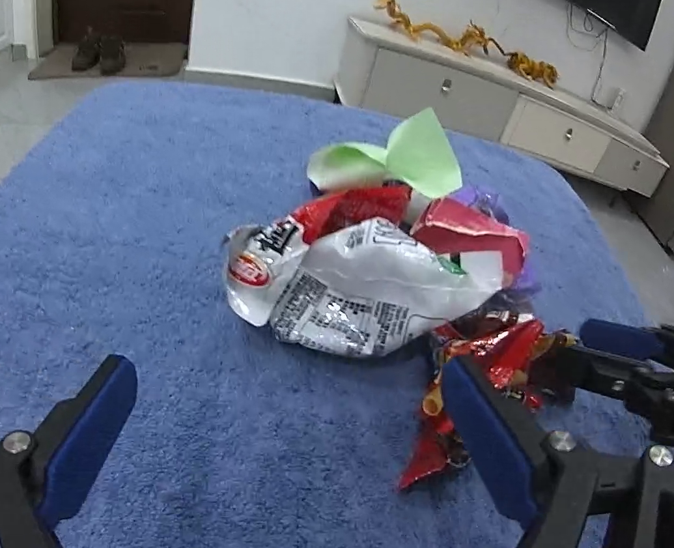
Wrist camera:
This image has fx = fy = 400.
For the point at (x=528, y=34) versus the point at (x=491, y=418), the deeper object is the point at (x=528, y=34).
Between the point at (x=491, y=418) and the point at (x=112, y=423), the distance is 95 mm.
Between the point at (x=132, y=320) and the point at (x=112, y=423), the lens is nearest to the point at (x=112, y=423).
In the depth comparison of the point at (x=543, y=126) and the point at (x=11, y=120), the closer one is the point at (x=11, y=120).
The distance from the camera to the point at (x=193, y=25) is 1250 mm.
